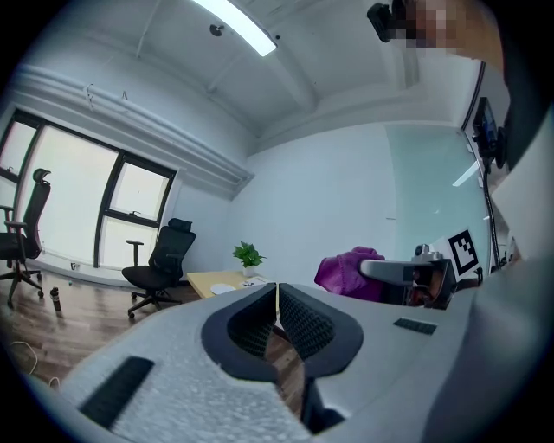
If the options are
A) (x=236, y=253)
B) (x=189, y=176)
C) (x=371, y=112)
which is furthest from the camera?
(x=189, y=176)

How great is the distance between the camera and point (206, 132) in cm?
170.2

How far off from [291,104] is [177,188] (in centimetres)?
239.8

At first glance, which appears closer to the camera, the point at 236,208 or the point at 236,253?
the point at 236,253

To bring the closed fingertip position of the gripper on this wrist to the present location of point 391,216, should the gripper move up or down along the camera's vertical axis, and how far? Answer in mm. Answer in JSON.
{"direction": "up", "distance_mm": 81}

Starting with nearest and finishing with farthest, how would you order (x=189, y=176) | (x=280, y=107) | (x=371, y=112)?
(x=371, y=112), (x=189, y=176), (x=280, y=107)

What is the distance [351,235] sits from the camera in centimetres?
108.6

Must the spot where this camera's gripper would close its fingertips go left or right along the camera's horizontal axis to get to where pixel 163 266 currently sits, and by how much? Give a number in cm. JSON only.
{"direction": "left", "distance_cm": 139.6}

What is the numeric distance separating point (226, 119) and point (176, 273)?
2.526m

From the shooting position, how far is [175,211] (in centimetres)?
163.5

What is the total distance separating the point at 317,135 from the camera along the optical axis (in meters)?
1.531

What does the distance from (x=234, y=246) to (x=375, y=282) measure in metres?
2.104

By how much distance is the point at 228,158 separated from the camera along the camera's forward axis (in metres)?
1.691

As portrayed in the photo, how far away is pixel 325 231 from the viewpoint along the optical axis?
1238mm

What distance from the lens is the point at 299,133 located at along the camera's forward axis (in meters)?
1.929

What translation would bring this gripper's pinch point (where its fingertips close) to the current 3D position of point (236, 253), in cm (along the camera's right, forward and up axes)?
(-33.3, 89.7, -22.0)

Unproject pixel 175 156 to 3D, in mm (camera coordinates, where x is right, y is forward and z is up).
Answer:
(-1511, 1537, 949)

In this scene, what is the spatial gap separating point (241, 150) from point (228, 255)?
6.477ft

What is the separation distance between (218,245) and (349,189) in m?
2.183

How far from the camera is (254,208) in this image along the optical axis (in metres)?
1.926

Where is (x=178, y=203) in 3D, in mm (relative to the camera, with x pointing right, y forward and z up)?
(-1462, 1669, 241)

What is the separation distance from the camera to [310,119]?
1.835 m

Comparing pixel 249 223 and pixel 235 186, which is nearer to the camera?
pixel 249 223

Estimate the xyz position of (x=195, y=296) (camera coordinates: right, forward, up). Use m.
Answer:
(-1.203, 1.574, -1.124)

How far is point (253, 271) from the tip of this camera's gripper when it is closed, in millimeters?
1049

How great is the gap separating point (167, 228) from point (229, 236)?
98.3cm

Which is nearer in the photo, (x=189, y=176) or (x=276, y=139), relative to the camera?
(x=189, y=176)
